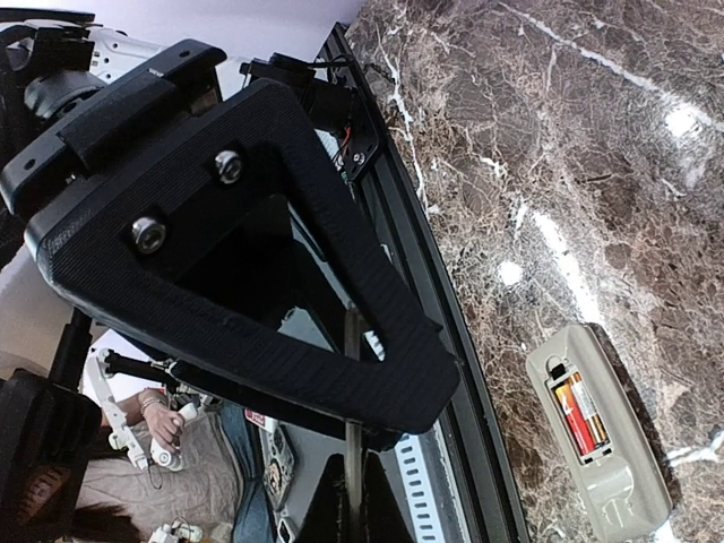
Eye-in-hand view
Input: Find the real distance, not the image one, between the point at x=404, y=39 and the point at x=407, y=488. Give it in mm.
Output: Roughly 470 mm.
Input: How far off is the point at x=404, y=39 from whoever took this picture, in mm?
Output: Roughly 385 mm.
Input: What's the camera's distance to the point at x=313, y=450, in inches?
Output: Roughly 18.9 in.
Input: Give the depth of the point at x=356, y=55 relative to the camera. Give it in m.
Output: Roughly 0.477 m.
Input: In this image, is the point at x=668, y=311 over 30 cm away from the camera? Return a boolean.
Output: False
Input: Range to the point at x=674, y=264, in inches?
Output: Roughly 6.2 in.
